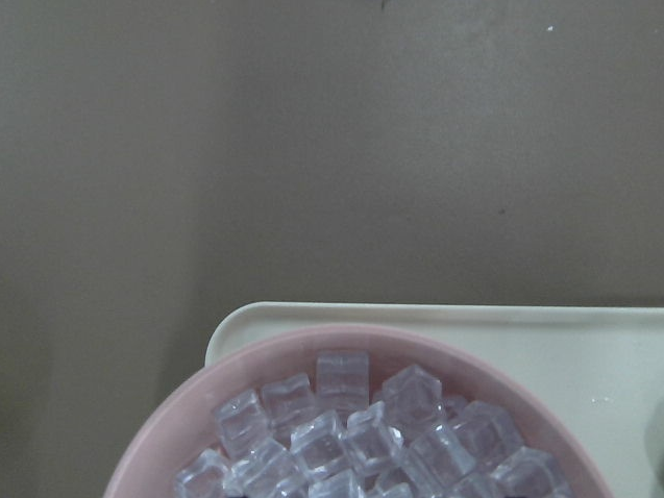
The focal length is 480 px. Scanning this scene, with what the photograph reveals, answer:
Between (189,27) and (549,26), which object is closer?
(549,26)

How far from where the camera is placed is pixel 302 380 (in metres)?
0.23

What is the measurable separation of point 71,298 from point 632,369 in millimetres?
335

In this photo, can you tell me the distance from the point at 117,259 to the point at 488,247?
23.2cm

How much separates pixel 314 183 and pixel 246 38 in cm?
11.5

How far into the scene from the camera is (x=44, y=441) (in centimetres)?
29.5

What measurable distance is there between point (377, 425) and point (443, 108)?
193 millimetres

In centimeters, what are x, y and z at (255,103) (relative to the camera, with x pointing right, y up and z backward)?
(-5.0, 9.6, -31.7)

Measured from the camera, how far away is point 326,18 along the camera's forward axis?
1.054 feet

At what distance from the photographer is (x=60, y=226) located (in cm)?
31.9

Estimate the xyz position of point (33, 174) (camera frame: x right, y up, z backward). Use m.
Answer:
(-0.203, 0.051, -0.328)

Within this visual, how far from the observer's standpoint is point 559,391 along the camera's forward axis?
0.861ft

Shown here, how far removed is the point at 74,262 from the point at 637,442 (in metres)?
0.35

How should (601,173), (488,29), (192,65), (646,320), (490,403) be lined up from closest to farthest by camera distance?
(490,403) → (646,320) → (601,173) → (488,29) → (192,65)

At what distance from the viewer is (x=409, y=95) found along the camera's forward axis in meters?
0.30

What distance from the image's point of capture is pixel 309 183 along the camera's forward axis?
11.95 inches

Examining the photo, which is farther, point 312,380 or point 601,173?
point 601,173

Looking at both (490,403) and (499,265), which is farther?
(499,265)

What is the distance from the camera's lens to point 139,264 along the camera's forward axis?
0.31 m

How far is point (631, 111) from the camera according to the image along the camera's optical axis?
28.6 centimetres

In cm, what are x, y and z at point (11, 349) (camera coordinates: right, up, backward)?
(-20.5, -6.4, -30.8)

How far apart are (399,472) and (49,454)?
22.0 centimetres

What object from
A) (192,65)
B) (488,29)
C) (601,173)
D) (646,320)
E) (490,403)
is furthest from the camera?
(192,65)
